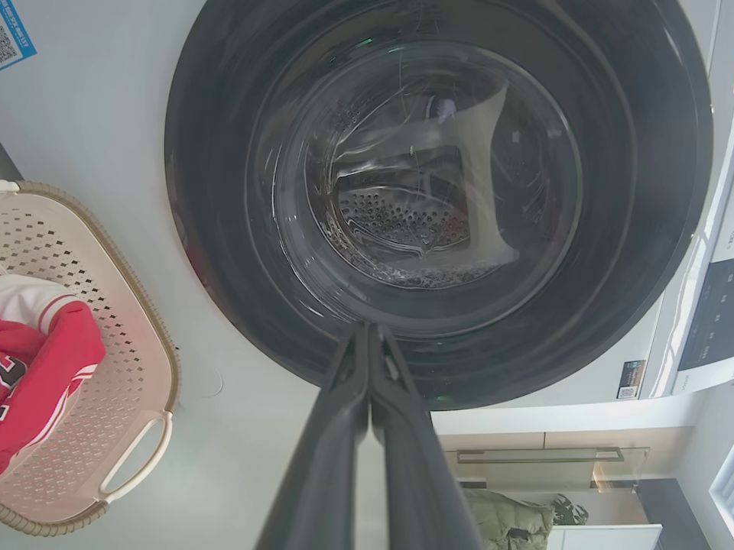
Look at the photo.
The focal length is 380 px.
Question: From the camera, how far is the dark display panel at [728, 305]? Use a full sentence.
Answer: The distance between the lens and the dark display panel at [728, 305] is 325 millimetres.

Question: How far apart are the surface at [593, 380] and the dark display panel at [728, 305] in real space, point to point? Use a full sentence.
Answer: The vector from the surface at [593, 380] to the dark display panel at [728, 305] has a length of 133 millimetres.

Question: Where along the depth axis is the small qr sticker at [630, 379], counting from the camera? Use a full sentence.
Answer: The distance between the lens and the small qr sticker at [630, 379] is 369 millimetres.

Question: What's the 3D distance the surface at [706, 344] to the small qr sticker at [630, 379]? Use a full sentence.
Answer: A straight line from the surface at [706, 344] to the small qr sticker at [630, 379] would be 73 millimetres long.

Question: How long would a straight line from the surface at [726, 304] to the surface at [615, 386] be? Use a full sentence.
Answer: Measured in 3D, the distance from the surface at [726, 304] to the surface at [615, 386] is 123 millimetres.

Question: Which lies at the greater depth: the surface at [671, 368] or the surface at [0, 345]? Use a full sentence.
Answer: Of the pair the surface at [671, 368] and the surface at [0, 345], the one farther out is the surface at [671, 368].

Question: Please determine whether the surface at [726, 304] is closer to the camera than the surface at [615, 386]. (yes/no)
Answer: yes

